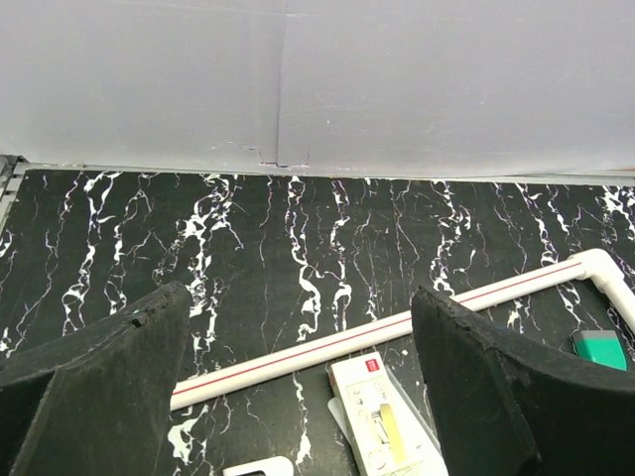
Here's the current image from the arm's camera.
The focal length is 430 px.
Input: Is it the case that pixel (566, 161) is closer to the camera than pixel (291, 361)?
Output: nope
Input: Find the distance between the card seen at (379, 411) and the camera. (in metres) Roughly is fine. Digits only.
Output: 0.42
Input: Let me know the depth of pixel (534, 117). (in metres) Roughly is fine. Digits only.
Output: 0.57
Input: Could you figure out which of pixel (576, 449) and pixel (344, 452) is farther away?
Output: pixel (344, 452)
Input: Looking at this photo, what's the depth of pixel (280, 429)? (in metres) Roughly is fine. Digits only.
Output: 0.44
Input: Quick one: depth of pixel (367, 78)? (in metres) Roughly is fine. Digits only.
Output: 0.50
